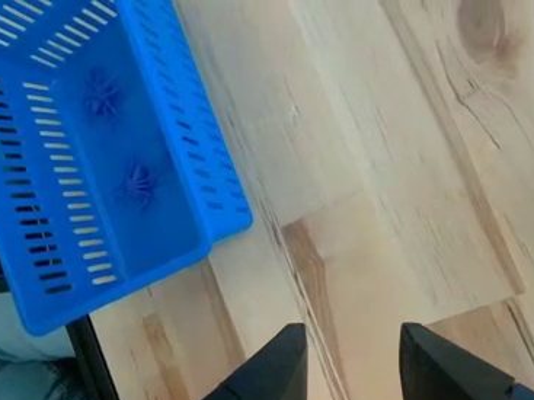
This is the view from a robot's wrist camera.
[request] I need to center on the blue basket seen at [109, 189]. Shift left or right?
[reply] left
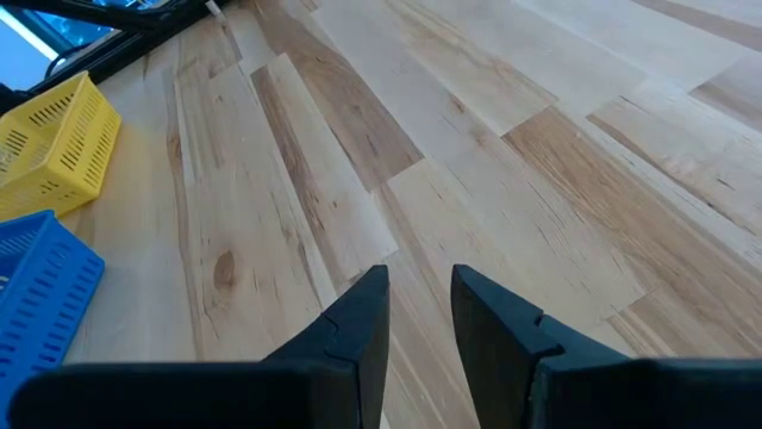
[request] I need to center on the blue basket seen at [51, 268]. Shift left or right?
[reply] left
